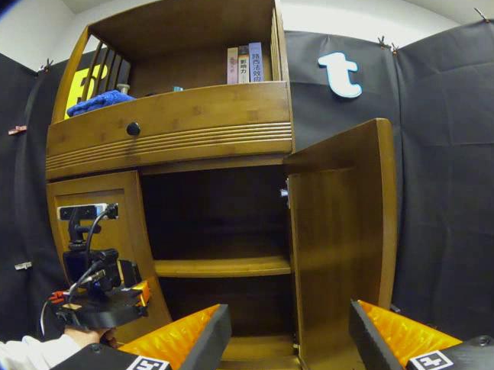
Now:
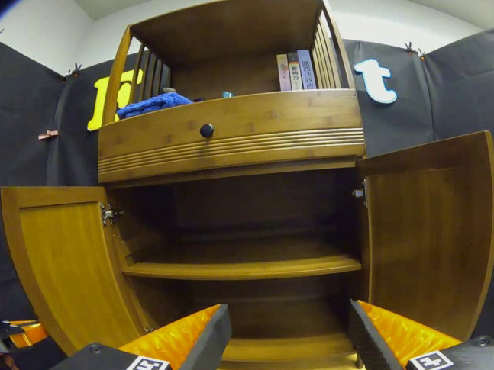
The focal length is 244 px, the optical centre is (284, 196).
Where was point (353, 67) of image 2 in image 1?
[318, 61]
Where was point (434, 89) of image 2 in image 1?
[404, 84]
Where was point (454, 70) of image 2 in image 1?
[426, 65]
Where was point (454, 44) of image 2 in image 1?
[429, 39]
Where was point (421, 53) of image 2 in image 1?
[393, 47]
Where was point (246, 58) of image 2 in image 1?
[203, 52]
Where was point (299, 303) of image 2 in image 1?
[251, 301]
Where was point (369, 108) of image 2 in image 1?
[329, 102]
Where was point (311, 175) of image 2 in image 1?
[262, 171]
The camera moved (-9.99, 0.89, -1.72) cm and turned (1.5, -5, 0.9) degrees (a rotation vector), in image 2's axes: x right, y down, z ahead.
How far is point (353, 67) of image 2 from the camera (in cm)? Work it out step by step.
Match in image 1: (318, 61)
Lens distortion: too large to triangulate
Depth: about 97.8 cm
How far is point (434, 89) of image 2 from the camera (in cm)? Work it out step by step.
Match in image 1: (404, 84)
Lens distortion: too large to triangulate
Depth: about 98.7 cm
